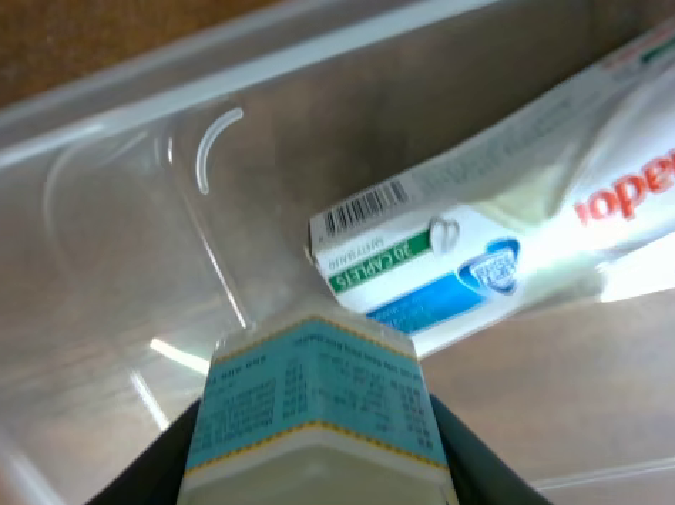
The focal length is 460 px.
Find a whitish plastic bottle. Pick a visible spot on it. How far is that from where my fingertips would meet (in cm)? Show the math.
Where the fingertips would meet: pixel (318, 420), depth ≈ 9.5 cm
Whitish plastic bottle: pixel (315, 441), depth ≈ 6.3 cm
Forward = object depth - fingertip depth = 6.3 - 9.5 = -3.2 cm
Right of the fingertips ≈ 0.0 cm
Down from the fingertips ≈ -0.8 cm
Total distance = sqrt(forward^2 + right^2 + down^2) = sqrt((-3.2)^2 + 0.0^2 + (-0.8)^2) = 3.3 cm
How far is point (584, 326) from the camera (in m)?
0.183
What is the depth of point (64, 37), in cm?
14.3
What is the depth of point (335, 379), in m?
0.073
